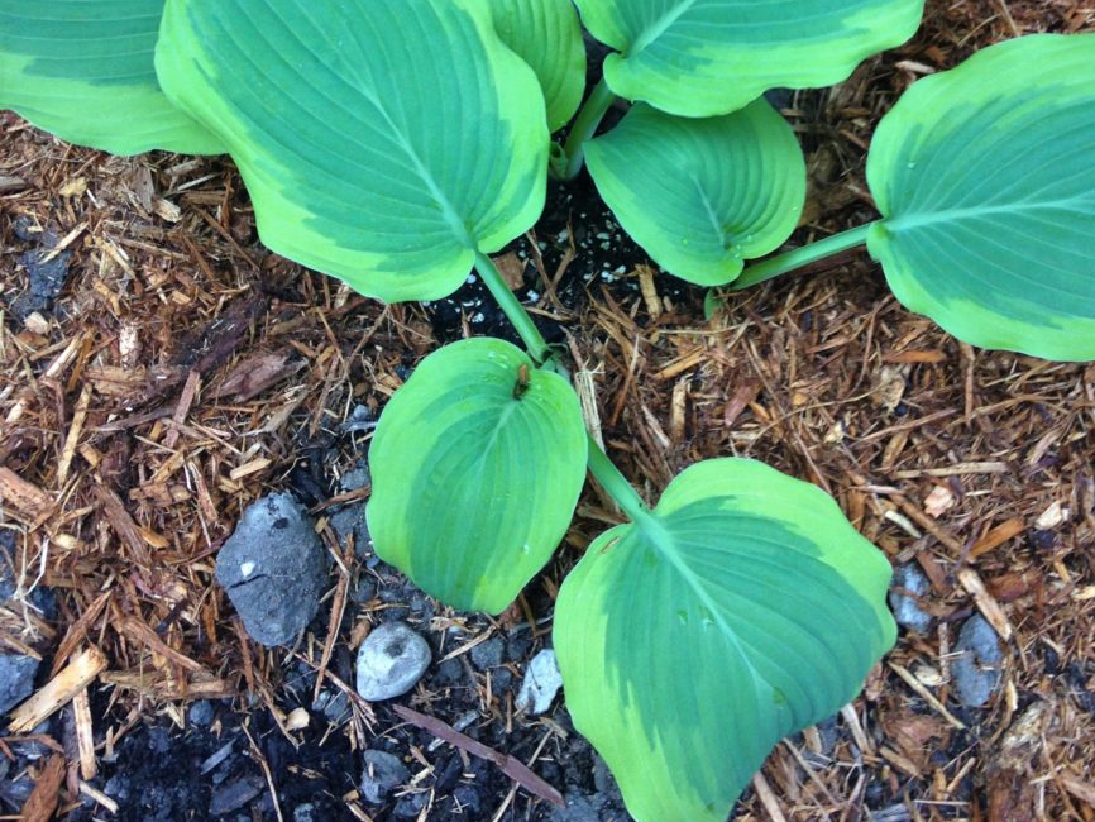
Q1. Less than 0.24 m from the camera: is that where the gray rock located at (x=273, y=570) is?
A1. no

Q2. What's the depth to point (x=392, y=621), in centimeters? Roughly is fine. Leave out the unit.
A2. 47

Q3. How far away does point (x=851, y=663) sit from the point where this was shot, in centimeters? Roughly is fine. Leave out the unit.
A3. 42

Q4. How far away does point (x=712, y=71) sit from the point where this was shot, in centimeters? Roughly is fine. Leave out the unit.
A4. 43

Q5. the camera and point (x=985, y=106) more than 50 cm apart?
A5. no

